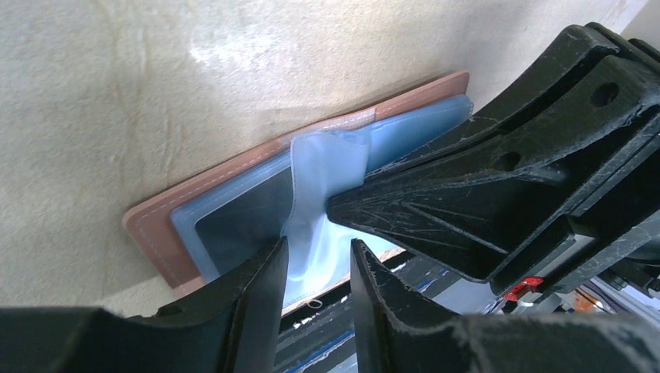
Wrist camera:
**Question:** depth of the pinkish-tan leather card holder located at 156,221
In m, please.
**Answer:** 0.112 m

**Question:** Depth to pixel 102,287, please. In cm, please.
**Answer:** 11.8 cm

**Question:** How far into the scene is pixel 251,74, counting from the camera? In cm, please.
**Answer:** 10.6 cm

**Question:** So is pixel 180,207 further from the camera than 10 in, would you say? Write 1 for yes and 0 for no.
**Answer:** 0

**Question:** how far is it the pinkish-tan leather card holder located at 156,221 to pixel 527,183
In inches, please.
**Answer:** 5.3 in

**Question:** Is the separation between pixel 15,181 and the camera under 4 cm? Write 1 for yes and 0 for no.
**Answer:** 0

